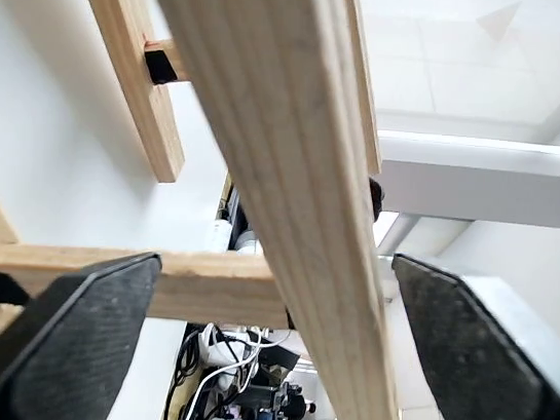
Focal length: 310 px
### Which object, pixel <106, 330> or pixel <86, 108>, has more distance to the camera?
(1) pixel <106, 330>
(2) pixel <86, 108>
(2) pixel <86, 108>

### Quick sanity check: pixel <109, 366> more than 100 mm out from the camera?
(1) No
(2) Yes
(1) No

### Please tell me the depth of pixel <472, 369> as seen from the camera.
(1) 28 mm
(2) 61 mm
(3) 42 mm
(2) 61 mm

